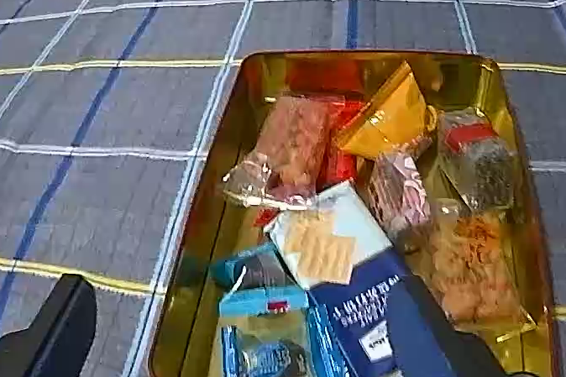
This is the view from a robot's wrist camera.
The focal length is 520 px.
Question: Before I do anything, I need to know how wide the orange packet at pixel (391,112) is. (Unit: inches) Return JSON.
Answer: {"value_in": 1.6}

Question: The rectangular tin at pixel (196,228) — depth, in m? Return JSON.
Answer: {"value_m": 0.268}

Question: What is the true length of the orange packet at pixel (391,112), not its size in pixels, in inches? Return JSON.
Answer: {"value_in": 2.2}

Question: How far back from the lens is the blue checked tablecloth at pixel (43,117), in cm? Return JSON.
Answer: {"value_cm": 42.9}

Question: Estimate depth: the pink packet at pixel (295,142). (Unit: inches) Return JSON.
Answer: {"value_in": 12.0}

